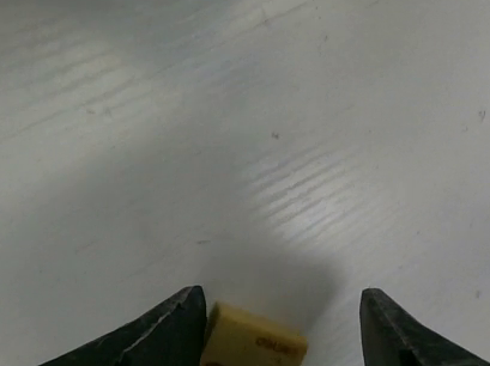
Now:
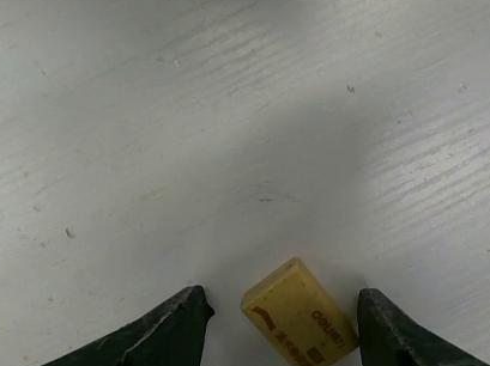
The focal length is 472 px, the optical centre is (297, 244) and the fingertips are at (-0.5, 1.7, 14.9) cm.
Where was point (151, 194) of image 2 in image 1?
[84, 247]
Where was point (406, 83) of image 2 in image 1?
[321, 128]
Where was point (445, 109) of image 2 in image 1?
[354, 149]
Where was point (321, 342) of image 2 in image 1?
[276, 361]
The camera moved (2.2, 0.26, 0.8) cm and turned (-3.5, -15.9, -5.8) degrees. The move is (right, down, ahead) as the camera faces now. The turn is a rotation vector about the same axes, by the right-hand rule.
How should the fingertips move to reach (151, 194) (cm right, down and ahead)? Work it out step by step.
In image 1: (84, 247)
Lens distortion: small
Without the rotation = (84, 247) rotated by (3.5, 15.9, 5.8) degrees = (229, 205)
Parallax in x = 229 - 151 = 78 px
Pixels from centre = 229 - 297 = -68 px
Depth = (focal length * move right - pixels from centre * move ahead) / parallax = (472 * 2.2 - (-68) * 0.8) / 78 = (1038.4 - (-54.4)) / 78 = 1092.8 / 78 = 14.0 cm
Right of the camera = (x - centre x) * depth / focal length = (151 - 297) * 14.0 / 472 = -4.3 cm
Down from the camera = (y - centre y) * depth / focal length = (194 - 244) * 14.0 / 472 = -1.5 cm
Offset = (right, down, depth) - fingertips = (-4.3, -1.5, 14.0) - (-0.5, 1.7, 14.9) = (-3.8, -3.2, -0.9) cm
Would closing now pinch that exact spot? no
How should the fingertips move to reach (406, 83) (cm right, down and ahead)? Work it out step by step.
In image 1: (321, 128)
Lens distortion: small
Without the rotation = (321, 128) rotated by (3.5, 15.9, 5.8) degrees = (474, 99)
Parallax in x = 474 - 406 = 68 px
Pixels from centre = 474 - 297 = 177 px
Depth = (focal length * move right - pixels from centre * move ahead) / parallax = (472 * 2.2 - 177 * 0.8) / 68 = (1038.4 - 141.6) / 68 = 896.8 / 68 = 13.2 cm
Right of the camera = (x - centre x) * depth / focal length = (406 - 297) * 13.2 / 472 = 3.0 cm
Down from the camera = (y - centre y) * depth / focal length = (83 - 244) * 13.2 / 472 = -4.5 cm
Offset = (right, down, depth) - fingertips = (3.0, -4.5, 13.2) - (-0.5, 1.7, 14.9) = (3.5, -6.2, -1.7) cm
Would closing now pinch that exact spot? no
